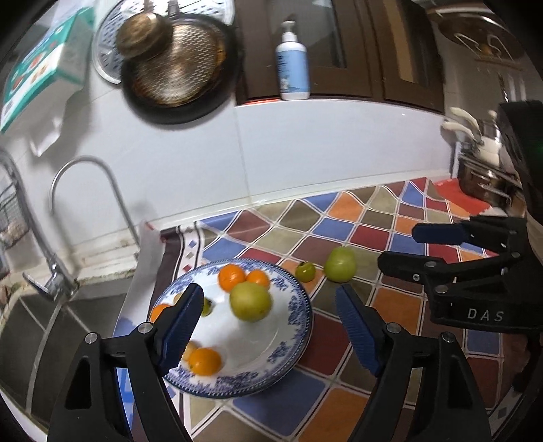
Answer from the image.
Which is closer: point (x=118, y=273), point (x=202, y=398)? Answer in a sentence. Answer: In this photo, of point (x=118, y=273) and point (x=202, y=398), the one closer to the camera is point (x=202, y=398).
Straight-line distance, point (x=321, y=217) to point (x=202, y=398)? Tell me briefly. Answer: The straight-line distance between point (x=321, y=217) and point (x=202, y=398) is 39.7 cm.
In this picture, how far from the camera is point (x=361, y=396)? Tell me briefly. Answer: The z-distance from the camera to point (x=361, y=396) is 14.1 cm.
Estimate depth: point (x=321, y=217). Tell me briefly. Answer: Point (x=321, y=217) appears at a camera distance of 44.4 cm.
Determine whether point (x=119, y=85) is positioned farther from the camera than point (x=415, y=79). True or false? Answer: false
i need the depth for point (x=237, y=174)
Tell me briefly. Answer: Point (x=237, y=174) lies at roughly 40.5 cm from the camera.
